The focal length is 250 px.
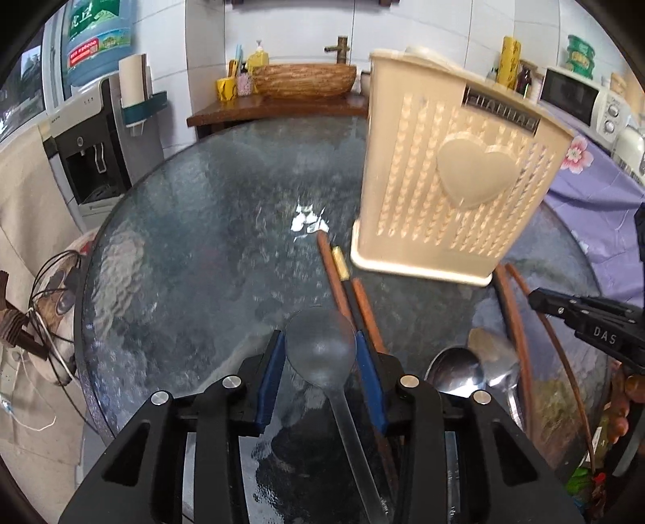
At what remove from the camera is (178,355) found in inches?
5.58

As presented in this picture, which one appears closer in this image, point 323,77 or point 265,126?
point 265,126

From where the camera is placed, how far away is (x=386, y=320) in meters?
0.169

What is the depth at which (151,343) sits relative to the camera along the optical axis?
14.4 centimetres

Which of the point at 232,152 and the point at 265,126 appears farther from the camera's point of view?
the point at 265,126

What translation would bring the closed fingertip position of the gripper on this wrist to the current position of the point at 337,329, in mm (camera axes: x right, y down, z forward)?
(8, -7, -12)

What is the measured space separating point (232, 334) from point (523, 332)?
0.234 metres

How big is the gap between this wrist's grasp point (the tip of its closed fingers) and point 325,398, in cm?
3.9

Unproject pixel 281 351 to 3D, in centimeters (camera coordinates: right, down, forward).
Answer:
(-1.9, 3.7, 10.8)

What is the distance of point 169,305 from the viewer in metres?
0.168

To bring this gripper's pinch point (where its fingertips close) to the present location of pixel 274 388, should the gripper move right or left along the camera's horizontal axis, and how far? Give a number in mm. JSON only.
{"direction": "left", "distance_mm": 18}

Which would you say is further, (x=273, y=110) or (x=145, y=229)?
(x=273, y=110)

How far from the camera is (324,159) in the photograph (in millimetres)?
343

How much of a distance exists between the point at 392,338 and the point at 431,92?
151 mm

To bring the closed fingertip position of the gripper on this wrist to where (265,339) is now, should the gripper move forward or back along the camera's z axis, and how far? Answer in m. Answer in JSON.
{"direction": "forward", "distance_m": 0.026}

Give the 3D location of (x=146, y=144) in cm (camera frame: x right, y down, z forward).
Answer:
(-63.1, -45.7, 63.7)

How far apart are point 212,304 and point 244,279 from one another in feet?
0.108

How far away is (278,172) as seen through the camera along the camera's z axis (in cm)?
31.2

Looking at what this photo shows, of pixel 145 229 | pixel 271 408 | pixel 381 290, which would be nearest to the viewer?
pixel 271 408

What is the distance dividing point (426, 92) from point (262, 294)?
0.168m

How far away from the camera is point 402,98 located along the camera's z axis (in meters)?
0.097

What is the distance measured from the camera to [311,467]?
0.104 meters

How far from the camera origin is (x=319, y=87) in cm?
63.9

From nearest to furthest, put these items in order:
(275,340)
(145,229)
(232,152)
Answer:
(275,340) < (145,229) < (232,152)

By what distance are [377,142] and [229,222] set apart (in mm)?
170

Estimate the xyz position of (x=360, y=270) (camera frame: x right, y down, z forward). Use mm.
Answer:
(31, -1, 198)

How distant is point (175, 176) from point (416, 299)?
367mm
